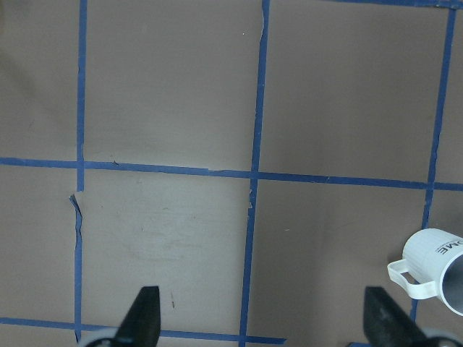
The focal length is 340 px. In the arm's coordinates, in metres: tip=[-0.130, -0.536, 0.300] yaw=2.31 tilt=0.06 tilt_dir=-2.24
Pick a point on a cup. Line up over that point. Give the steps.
Cup: pixel (441, 268)
Where the gripper would land: (246, 204)
Offset right in the image ~ 0.215 m
Offset up in the image ~ -0.064 m
Image right, in the arm's axes = (cos(yaw), sin(yaw)) = (cos(2.31), sin(2.31)) = (-0.674, 0.739)
Image up, in the arm's axes = (-sin(yaw), cos(yaw)) = (-0.739, -0.674)
Move = offset right * image right + offset up * image up = 0.215 * (-0.674, 0.739) + (-0.064) * (-0.739, -0.674) = (-0.098, 0.202) m
New position = tip + move = (-0.130, -0.536) + (-0.098, 0.202) = (-0.228, -0.334) m
Distance to move = sqrt((-0.098)**2 + 0.202**2) = 0.225 m
Lined up before the move (within 0.02 m)? 0.225 >= 0.02, so no
